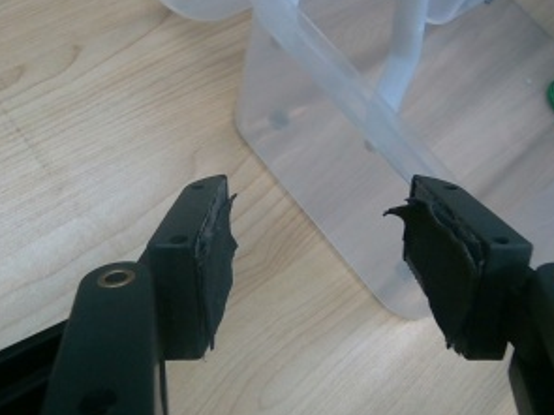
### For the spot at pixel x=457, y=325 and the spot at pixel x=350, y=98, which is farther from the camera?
The spot at pixel x=350, y=98

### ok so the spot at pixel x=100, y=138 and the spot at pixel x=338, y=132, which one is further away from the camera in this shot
The spot at pixel x=100, y=138

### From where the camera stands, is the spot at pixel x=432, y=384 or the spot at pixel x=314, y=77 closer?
The spot at pixel x=314, y=77

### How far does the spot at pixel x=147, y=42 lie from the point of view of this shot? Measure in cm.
Around 26.1 cm

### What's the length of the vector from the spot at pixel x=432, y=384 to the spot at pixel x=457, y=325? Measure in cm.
Around 15.8 cm

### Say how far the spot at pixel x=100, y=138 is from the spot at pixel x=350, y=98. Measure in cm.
Around 14.8 cm

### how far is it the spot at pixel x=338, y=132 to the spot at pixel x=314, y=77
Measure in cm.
Around 3.0 cm

